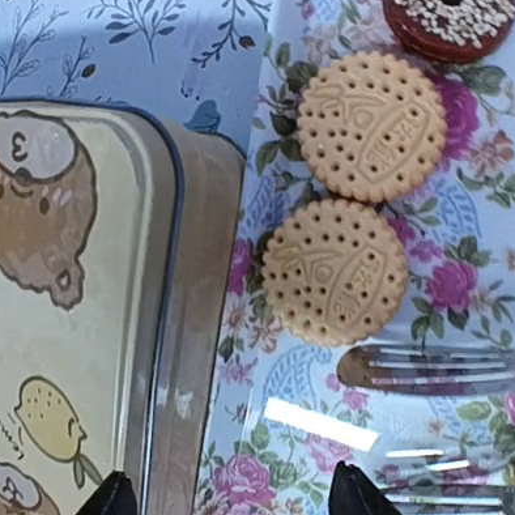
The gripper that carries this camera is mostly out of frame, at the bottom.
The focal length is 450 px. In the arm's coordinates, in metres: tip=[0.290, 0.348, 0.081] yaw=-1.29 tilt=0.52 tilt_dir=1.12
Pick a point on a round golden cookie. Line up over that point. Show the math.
Round golden cookie: at (335, 259)
Going straight down, the gripper lands at: (305, 388)
Gap right in the picture ≈ 0.011 m
Gap up in the picture ≈ 0.049 m
Picture right, in the arm's axes = (cos(yaw), sin(yaw)) = (cos(-1.29), sin(-1.29)) = (0.277, -0.961)
Picture up, in the arm's axes = (-sin(yaw), cos(yaw)) = (0.961, 0.277)
Move = gap right * picture right + gap up * picture up = 0.011 * (0.277, -0.961) + 0.049 * (0.961, 0.277) = (0.050, 0.003) m
Goal = tip + move = (0.290, 0.348) + (0.050, 0.003) = (0.340, 0.351) m
Length of the move = sqrt(0.050^2 + 0.003^2) = 0.050 m
Lined up before moving (within 0.02 m)? 0.050 >= 0.02, so no
